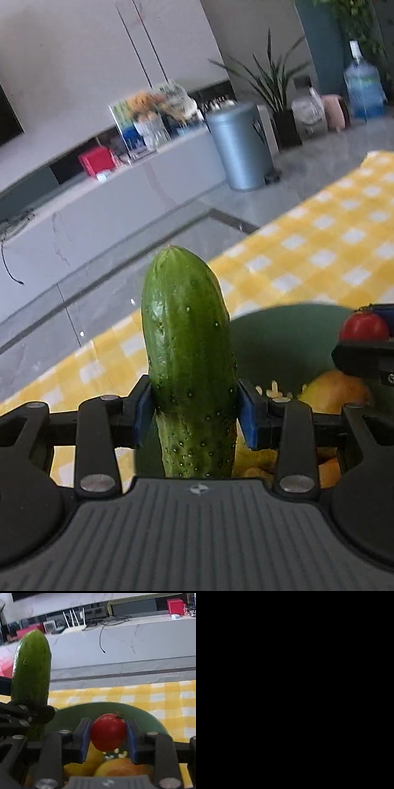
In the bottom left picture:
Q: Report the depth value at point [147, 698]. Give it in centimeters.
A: I'd say 43.0 centimeters.
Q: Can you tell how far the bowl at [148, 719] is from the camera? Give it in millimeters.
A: About 244 millimeters.
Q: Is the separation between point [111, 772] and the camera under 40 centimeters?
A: Yes.
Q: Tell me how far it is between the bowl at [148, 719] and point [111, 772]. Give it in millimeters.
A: About 78 millimeters.
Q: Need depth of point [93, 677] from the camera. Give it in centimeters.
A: 159.6 centimeters from the camera.
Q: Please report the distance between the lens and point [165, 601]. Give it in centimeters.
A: Approximately 165.8 centimeters.
